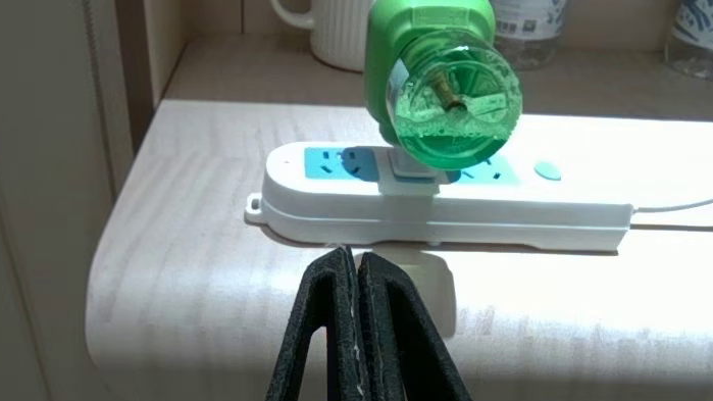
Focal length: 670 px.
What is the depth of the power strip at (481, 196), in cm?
29.4
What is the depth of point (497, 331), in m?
0.282
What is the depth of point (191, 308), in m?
0.283
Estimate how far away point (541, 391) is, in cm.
28.8
